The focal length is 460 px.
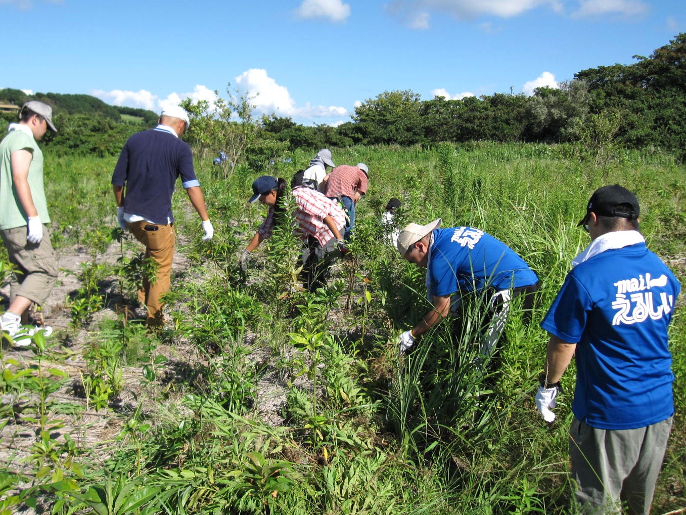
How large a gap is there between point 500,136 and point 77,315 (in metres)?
26.4

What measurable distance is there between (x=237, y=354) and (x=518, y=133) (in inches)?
1052

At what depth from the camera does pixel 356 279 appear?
15.9ft

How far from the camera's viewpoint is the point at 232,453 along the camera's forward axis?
2.21 m

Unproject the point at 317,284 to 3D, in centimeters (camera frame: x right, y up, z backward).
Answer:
(-25, -27, -453)

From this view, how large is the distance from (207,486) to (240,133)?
9.99 metres

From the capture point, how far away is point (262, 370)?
3.09 m

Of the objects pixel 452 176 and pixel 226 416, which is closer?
pixel 226 416

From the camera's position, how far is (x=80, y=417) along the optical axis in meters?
2.77

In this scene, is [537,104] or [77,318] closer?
[77,318]

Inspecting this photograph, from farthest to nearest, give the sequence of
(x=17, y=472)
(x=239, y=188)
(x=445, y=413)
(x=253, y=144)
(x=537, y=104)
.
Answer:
(x=537, y=104)
(x=253, y=144)
(x=239, y=188)
(x=445, y=413)
(x=17, y=472)

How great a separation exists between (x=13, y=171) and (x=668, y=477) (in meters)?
4.47

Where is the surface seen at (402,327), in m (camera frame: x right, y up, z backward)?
(0.45, -0.53, -3.53)

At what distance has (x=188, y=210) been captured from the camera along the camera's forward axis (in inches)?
326

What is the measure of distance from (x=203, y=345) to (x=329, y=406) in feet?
3.82

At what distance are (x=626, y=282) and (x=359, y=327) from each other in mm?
2435

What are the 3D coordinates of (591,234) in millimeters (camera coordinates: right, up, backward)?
(1096, 102, -2045)

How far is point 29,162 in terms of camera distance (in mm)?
3376

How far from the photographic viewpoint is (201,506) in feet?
6.69

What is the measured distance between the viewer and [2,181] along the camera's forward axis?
3.44 metres

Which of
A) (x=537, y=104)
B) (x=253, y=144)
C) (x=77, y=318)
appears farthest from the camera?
(x=537, y=104)

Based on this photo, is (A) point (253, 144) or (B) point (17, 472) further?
(A) point (253, 144)

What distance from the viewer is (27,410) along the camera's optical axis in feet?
8.40
